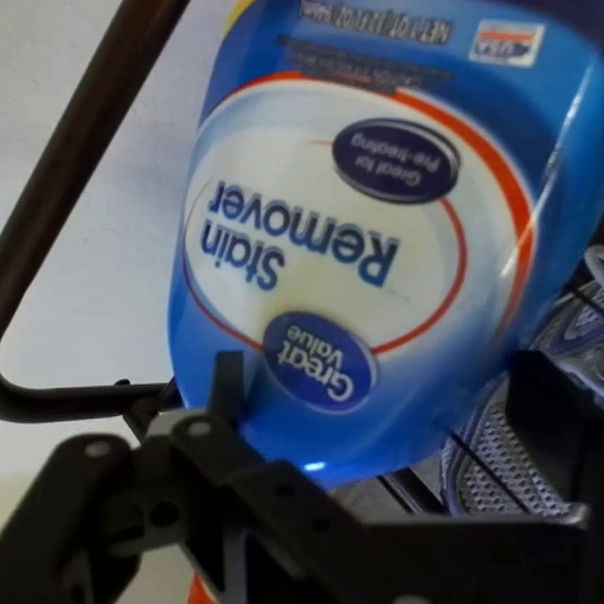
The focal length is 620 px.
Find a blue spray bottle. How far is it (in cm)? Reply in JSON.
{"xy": [421, 122], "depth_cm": 13.5}
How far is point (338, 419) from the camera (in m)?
0.15
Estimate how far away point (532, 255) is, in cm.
13.3
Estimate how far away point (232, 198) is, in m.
0.16
